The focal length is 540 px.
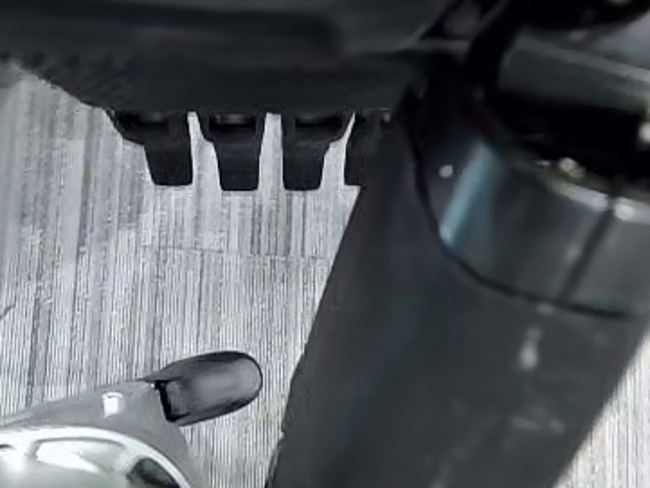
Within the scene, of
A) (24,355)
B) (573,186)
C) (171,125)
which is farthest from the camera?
(24,355)

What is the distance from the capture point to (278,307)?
636 millimetres

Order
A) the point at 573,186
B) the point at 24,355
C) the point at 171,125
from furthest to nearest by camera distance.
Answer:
1. the point at 24,355
2. the point at 171,125
3. the point at 573,186

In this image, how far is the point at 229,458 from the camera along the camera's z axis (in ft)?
1.96

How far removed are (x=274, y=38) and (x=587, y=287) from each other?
0.04 m

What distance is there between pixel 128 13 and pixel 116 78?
0.058 feet

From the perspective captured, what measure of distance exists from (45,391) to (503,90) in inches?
25.05

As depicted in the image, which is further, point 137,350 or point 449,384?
point 137,350

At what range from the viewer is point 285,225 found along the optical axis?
2.142 ft

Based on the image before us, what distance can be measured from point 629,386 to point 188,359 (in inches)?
21.60

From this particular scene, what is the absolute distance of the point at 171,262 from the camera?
0.62m

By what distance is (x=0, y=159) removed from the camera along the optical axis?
1.957ft

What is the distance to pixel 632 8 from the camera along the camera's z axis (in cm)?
4.8

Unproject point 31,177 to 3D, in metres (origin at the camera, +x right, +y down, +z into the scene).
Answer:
(-0.331, -0.075, 0.600)

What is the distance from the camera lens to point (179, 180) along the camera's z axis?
0.510 feet

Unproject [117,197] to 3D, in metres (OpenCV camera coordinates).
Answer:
(-0.237, -0.053, 0.616)

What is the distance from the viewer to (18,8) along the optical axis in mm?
50

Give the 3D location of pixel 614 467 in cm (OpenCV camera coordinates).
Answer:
(35.5, 27.7, 69.3)

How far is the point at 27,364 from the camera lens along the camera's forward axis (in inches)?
22.47

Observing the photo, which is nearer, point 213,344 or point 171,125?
point 171,125

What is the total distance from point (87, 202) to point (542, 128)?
0.63m

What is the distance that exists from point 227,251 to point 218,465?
0.24 meters

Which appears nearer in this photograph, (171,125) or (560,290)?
(560,290)
